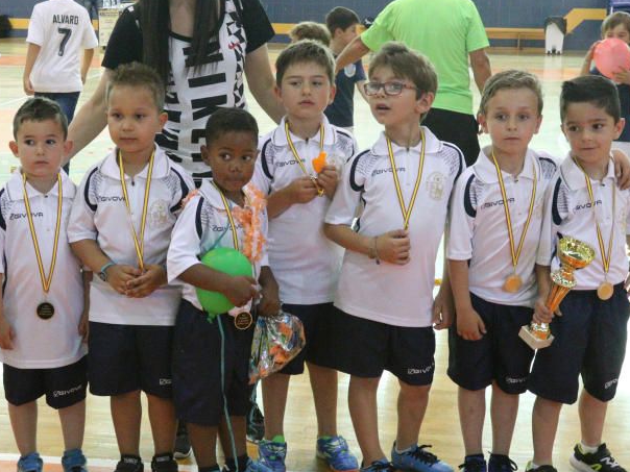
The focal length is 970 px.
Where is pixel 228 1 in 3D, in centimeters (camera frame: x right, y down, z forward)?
(-29, -78, 322)

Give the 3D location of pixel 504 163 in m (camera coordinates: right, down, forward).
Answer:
(0.62, -0.24, 3.23)

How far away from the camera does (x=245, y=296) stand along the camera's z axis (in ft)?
9.70

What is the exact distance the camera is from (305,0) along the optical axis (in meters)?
20.5

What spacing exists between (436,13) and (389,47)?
199cm

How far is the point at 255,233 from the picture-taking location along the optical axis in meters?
3.06

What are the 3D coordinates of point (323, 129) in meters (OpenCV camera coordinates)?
(0.03, -0.36, 3.31)

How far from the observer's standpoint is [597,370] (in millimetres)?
3336

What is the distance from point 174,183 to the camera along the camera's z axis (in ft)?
10.3

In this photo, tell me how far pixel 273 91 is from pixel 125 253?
2.58ft

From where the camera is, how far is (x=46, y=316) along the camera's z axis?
309cm

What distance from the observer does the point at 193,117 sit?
3233 millimetres

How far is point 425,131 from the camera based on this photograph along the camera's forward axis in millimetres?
3269

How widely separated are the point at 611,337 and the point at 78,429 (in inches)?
72.0

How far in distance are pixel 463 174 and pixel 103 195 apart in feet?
3.86

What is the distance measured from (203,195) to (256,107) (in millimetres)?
10176

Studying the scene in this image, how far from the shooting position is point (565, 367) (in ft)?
10.7

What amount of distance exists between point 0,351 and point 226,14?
4.42ft
